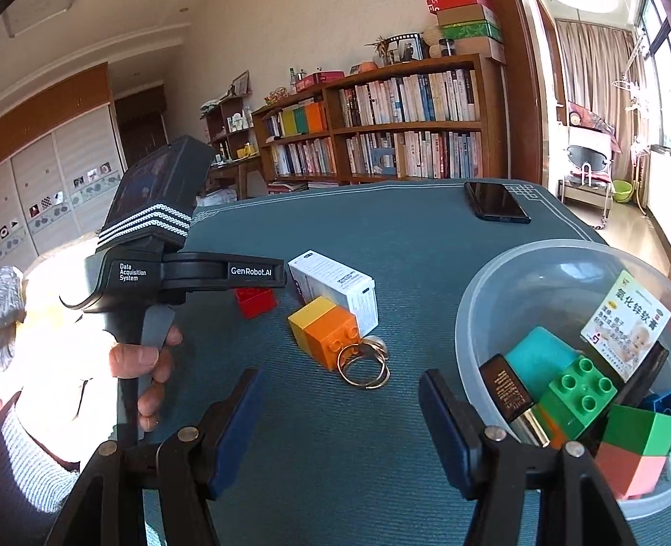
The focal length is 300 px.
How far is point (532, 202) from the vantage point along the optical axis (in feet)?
1.281

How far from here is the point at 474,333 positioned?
0.510 feet

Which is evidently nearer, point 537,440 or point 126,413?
point 537,440

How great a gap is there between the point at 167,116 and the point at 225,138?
280.7 cm

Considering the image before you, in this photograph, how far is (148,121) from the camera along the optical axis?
11.961ft

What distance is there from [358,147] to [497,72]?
783mm

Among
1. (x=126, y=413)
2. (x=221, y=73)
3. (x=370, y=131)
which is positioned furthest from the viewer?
(x=221, y=73)

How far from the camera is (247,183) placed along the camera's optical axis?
7.243 feet

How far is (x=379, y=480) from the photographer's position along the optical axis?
0.122 m

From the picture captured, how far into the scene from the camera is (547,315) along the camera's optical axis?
183 mm

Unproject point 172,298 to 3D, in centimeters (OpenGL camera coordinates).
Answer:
(-9.2, -1.3, -15.0)

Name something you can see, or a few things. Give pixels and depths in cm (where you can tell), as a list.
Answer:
- brick (255,302): 25.5 cm
- clear bowl (506,278)
- yellow-orange block (325,331): 18.6 cm

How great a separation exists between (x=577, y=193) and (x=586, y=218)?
0.264m

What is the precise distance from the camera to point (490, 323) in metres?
0.176

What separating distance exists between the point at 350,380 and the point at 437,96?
1177 millimetres

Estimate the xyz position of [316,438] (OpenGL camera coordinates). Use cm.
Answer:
(-1.1, -9.4, -15.0)

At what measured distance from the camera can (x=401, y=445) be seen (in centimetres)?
13.7

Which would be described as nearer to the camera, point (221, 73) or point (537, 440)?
point (537, 440)
